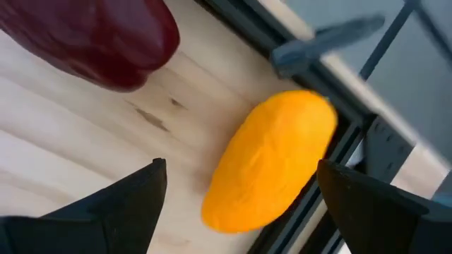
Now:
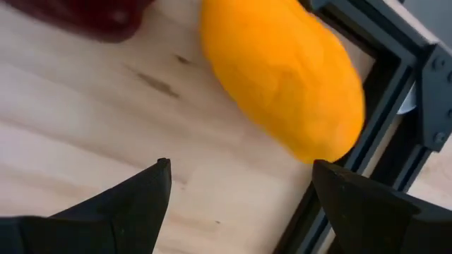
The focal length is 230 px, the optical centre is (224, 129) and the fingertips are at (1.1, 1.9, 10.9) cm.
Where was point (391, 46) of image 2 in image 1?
[344, 110]
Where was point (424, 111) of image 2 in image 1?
[369, 162]
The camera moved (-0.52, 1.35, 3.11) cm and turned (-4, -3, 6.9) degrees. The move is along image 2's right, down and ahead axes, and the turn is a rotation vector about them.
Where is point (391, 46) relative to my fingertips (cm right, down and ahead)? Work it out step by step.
Match in image 1: (344, 110)
Lens distortion: small
Corrected for the turn = (344, 110) rotated by (4, 3, -6.9) degrees = (357, 77)
Shift in x = 357 - 391 = -34 px
Pixels from centre = 357 - 224 = 133 px
Depth = (focal length × move right - pixels from centre × move ahead) / shift = (230 × (-0.52) - 133 × 3.11) / (-34) = (-119.6 - 413.63) / (-34) = -533.23 / (-34) = 15.7 cm
Right of the camera ≈ 11.6 cm
Down from the camera ≈ -5.8 cm
From the fingertips = (right, down, depth) - fingertips = (11.6, -5.8, 15.7) - (1.1, 1.9, 10.9) = (10.5, -7.7, 4.8) cm
Between the fingers? no
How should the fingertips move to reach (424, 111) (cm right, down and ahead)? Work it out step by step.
Match in image 1: (369, 162)
Lens distortion: small
Corrected for the turn = (369, 162) rotated by (4, 3, -6.9) degrees = (388, 128)
Shift in x = 388 - 424 = -36 px
Pixels from centre = 388 - 224 = 164 px
Depth = (focal length × move right - pixels from centre × move ahead) / shift = (230 × (-0.52) - 164 × 3.11) / (-36) = (-119.6 - 510.04) / (-36) = -629.64 / (-36) = 17.5 cm
Right of the camera ≈ 15.5 cm
Down from the camera ≈ -1.4 cm
From the fingertips = (right, down, depth) - fingertips = (15.5, -1.4, 17.5) - (1.1, 1.9, 10.9) = (14.4, -3.3, 6.6) cm
Between the fingers? no
